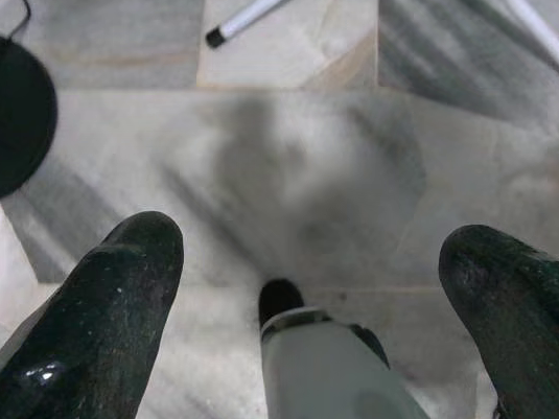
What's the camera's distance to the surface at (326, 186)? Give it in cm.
65.5 centimeters
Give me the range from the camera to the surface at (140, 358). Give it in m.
0.076 meters
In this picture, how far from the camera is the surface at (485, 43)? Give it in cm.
68.2 centimeters
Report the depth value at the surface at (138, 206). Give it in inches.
25.8 inches
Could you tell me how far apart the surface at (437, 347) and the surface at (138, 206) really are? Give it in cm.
49.4 centimeters
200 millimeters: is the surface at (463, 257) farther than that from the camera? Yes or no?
no
